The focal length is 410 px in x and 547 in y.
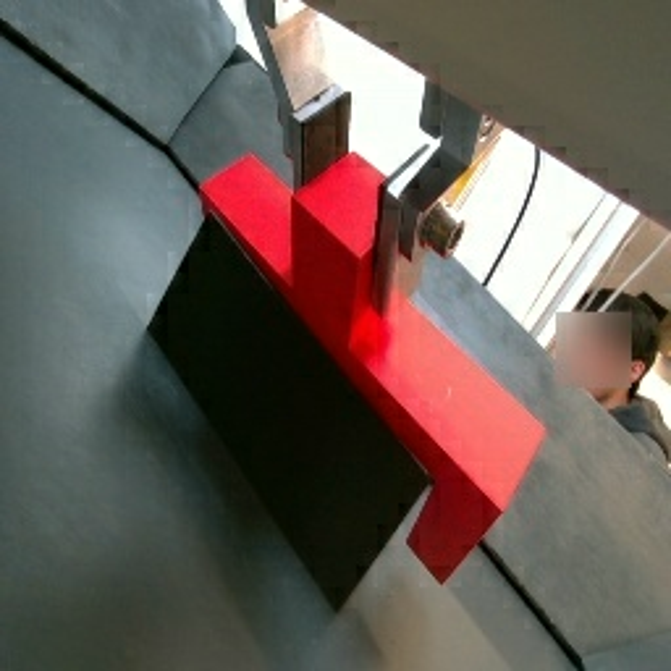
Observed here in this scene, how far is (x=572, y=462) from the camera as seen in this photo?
38.8 cm

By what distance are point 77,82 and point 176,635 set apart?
0.405 m

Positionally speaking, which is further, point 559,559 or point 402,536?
point 559,559

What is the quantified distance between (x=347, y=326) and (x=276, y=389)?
0.115ft

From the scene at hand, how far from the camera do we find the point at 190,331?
0.171 m

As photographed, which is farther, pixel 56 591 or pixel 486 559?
pixel 486 559

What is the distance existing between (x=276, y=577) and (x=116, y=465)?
2.21 inches

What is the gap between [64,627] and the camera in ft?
0.257

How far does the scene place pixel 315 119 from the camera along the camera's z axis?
126 mm

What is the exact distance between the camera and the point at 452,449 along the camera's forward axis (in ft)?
0.434

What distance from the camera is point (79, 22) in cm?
36.7

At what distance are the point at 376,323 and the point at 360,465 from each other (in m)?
0.038

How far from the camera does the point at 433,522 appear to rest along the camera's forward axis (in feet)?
0.504

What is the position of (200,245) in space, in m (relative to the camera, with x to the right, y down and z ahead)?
(-0.053, -0.029, 0.171)

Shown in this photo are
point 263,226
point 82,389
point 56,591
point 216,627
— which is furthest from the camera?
point 263,226

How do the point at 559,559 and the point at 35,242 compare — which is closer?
the point at 35,242

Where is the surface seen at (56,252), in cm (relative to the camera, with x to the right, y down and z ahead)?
(-11.1, -2.6, 16.6)

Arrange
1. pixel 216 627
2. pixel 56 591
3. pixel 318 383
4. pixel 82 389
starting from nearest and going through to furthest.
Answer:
pixel 56 591 < pixel 216 627 < pixel 82 389 < pixel 318 383

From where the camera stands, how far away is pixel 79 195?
0.221m

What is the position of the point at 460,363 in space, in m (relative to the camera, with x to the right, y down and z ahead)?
(0.048, 0.007, 0.148)

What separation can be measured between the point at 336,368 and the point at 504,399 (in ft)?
0.194

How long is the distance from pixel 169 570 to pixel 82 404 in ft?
0.153

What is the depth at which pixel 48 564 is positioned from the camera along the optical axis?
84 mm
